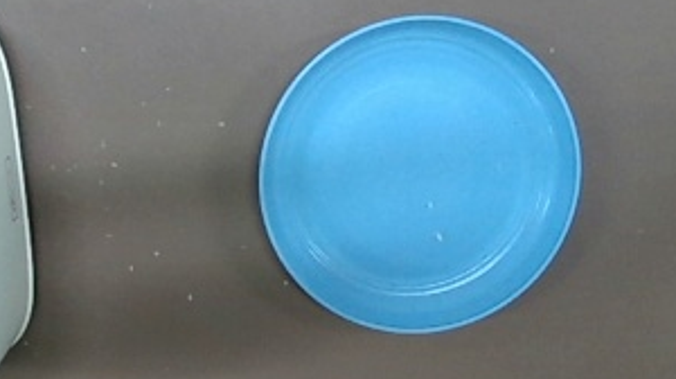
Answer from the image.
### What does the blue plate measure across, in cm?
19.8 cm

